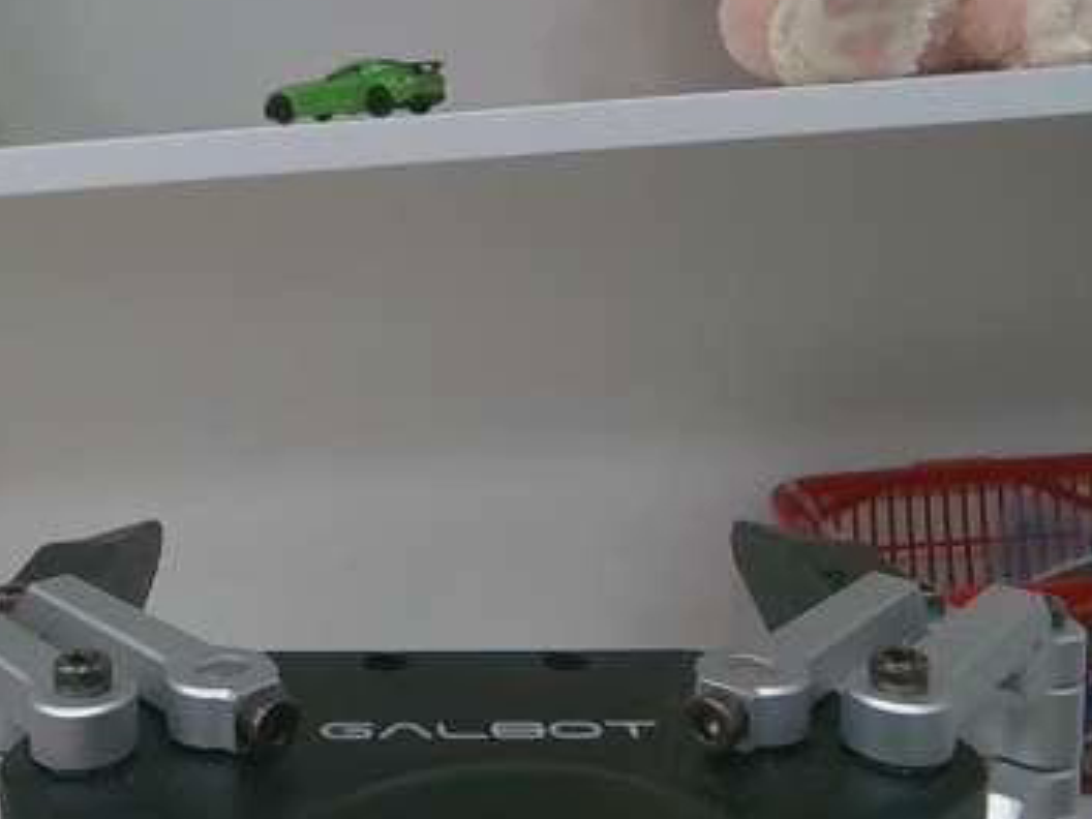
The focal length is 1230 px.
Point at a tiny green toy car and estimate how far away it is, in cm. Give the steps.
Position in the image: (355, 91)
Endpoints: (269, 97), (445, 81)
Span in pixels = sqrt((445 - 269)**2 + (97 - 81)**2) = 177 px
Real span ~ 7.9 cm
Depth = focal length * real span / span in pixels = 1230 * 7.9 / 177 = 54.9 cm
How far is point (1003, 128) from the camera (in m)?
0.703
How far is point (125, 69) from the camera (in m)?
0.702
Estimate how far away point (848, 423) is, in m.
0.724
